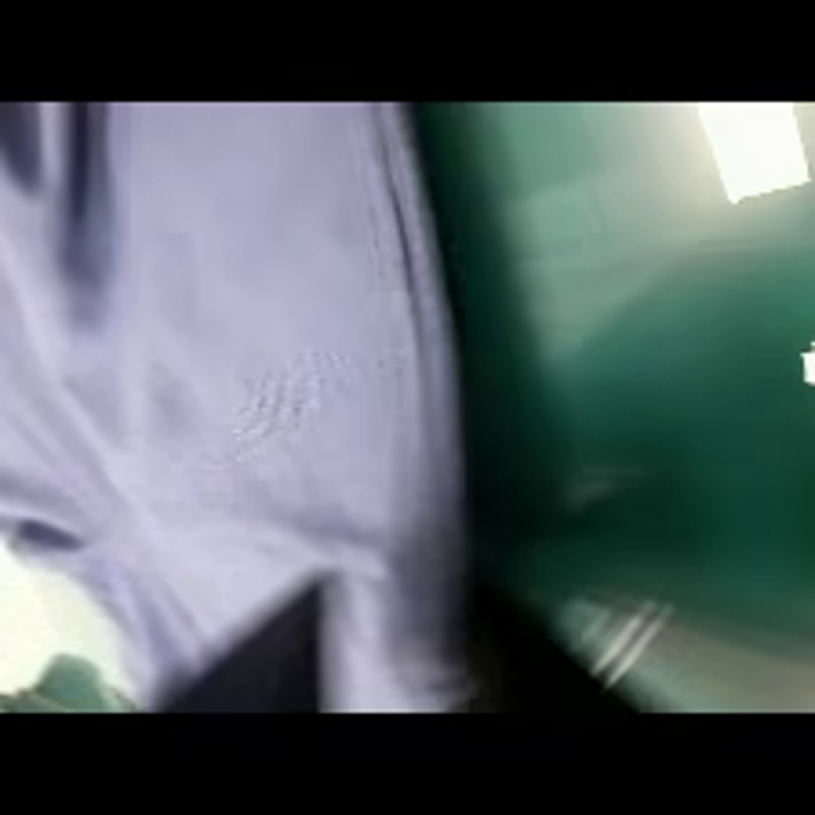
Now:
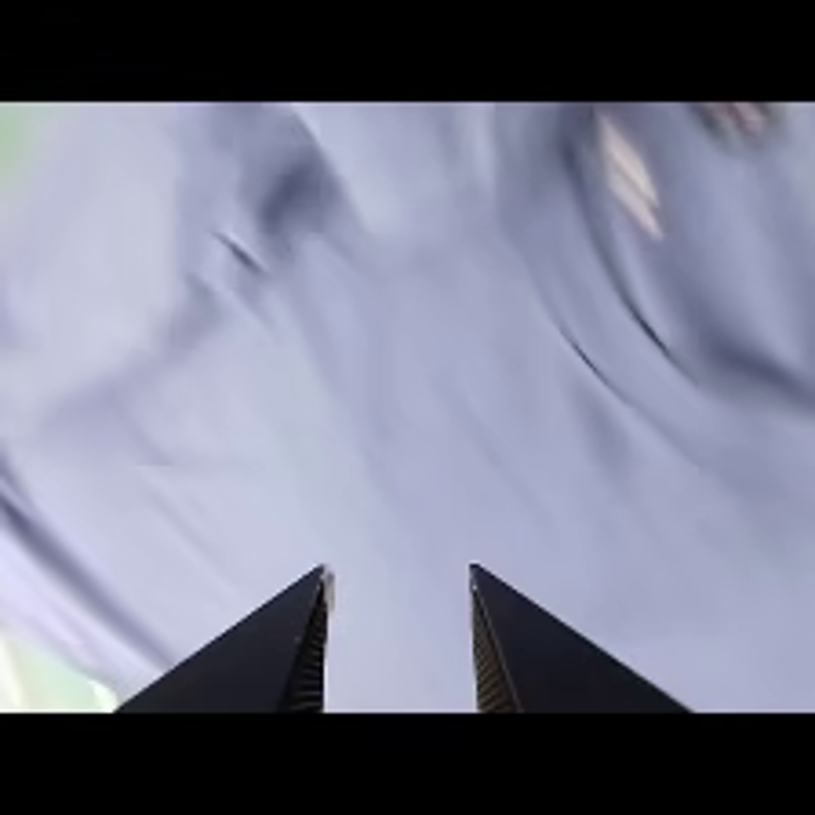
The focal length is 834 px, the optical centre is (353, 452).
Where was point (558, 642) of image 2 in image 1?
on the gripper
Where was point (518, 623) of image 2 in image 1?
on the gripper
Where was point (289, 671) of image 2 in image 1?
on the gripper
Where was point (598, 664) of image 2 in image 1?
on the gripper
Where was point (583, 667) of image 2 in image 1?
on the gripper
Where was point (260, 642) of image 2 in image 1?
on the gripper
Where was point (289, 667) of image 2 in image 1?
on the gripper
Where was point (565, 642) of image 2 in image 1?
on the gripper
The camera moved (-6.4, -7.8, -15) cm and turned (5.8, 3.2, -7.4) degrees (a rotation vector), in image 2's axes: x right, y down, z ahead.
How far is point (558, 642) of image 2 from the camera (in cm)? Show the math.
Match in image 1: it moves with the camera, so can't triangulate
Depth by eye ≈ 15.0 cm
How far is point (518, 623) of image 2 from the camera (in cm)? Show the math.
Match in image 1: it moves with the camera, so can't triangulate
Depth by eye ≈ 16.0 cm
